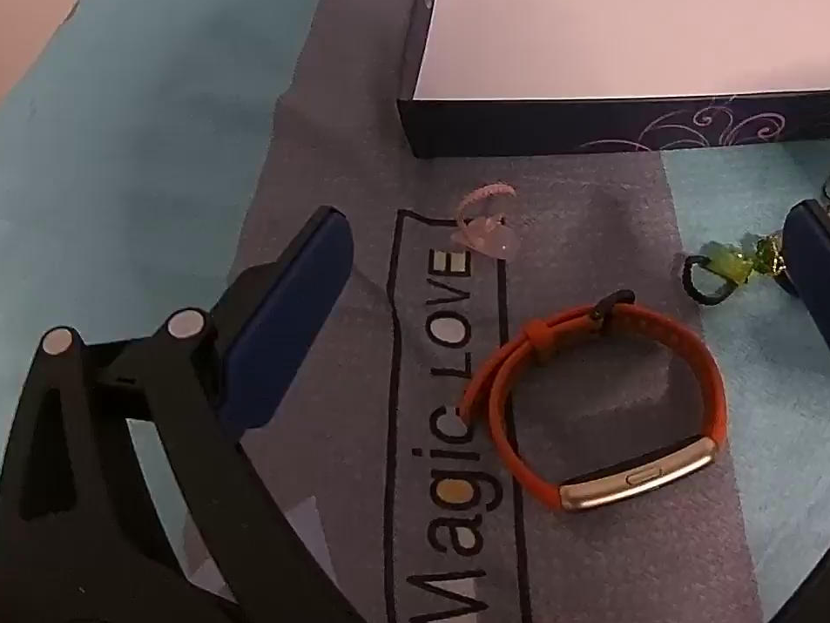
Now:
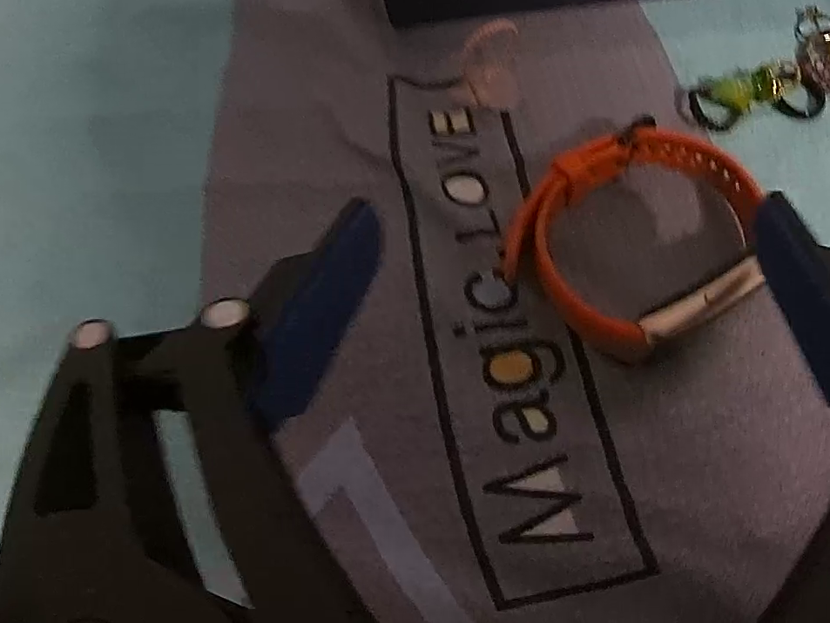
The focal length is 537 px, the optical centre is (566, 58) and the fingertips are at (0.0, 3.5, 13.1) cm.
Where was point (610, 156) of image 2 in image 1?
[582, 325]
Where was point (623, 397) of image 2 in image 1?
[546, 538]
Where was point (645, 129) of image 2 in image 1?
[622, 304]
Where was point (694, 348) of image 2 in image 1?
[625, 510]
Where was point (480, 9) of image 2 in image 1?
[498, 150]
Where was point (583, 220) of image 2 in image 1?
[548, 379]
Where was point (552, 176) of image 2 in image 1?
[519, 340]
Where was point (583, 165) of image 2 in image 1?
[551, 332]
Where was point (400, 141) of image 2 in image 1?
[397, 277]
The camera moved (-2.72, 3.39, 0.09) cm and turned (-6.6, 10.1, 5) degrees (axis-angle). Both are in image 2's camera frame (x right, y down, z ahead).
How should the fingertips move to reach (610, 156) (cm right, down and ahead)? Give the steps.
Same point in image 1: (582, 325)
Lens distortion: significant, but it mostly cancels in the depth
With the camera's turn undone = (582, 325) rotated by (6.6, -10.1, -5) degrees = (508, 255)
Shift in x = 508 - 610 = -102 px
Pixels from centre = 508 - 566 = -58 px
Depth = (focal length * move right - pixels from centre * move ahead) / shift = (537 * (-2.72) - (-58) * 0.09) / (-102) = (-1460.64 - (-5.22)) / (-102) = -1455.42 / (-102) = 14.3 cm
Right of the camera = (x - centre x) * depth / focal length = (610 - 566) * 14.3 / 537 = 1.2 cm
Down from the camera = (y - centre y) * depth / focal length = (156 - 58) * 14.3 / 537 = 2.6 cm
Offset = (right, down, depth) - fingertips = (1.2, 2.6, 14.3) - (0.0, 3.5, 13.1) = (1.2, -0.9, 1.2) cm
If I closed now, would that point be between the fingertips? maybe
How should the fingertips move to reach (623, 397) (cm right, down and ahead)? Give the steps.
Same point in image 1: (546, 538)
Lens distortion: significant, but it mostly cancels in the depth
With the camera's turn undone = (546, 538) rotated by (6.6, -10.1, -5) degrees = (492, 446)
Shift in x = 492 - 623 = -131 px
Pixels from centre = 492 - 566 = -74 px
Depth = (focal length * move right - pixels from centre * move ahead) / shift = (537 * (-2.72) - (-74) * 0.09) / (-131) = (-1460.64 - (-6.66)) / (-131) = -1453.98 / (-131) = 11.1 cm
Right of the camera ≈ 1.4 cm
Down from the camera ≈ 8.3 cm
Offset = (right, down, depth) - fingertips = (1.4, 8.3, 11.1) - (0.0, 3.5, 13.1) = (1.4, 4.8, -2.0) cm
If I closed now, would that point be between the fingertips? no
